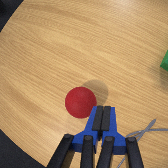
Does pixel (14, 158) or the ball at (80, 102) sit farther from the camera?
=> pixel (14, 158)
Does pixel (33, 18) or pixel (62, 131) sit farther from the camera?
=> pixel (33, 18)
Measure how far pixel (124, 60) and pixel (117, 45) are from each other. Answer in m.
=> 0.045 meters
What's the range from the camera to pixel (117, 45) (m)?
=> 0.291 meters
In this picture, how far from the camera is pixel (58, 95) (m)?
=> 0.304 meters
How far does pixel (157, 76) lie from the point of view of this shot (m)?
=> 0.260 meters
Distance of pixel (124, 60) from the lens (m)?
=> 0.282 meters
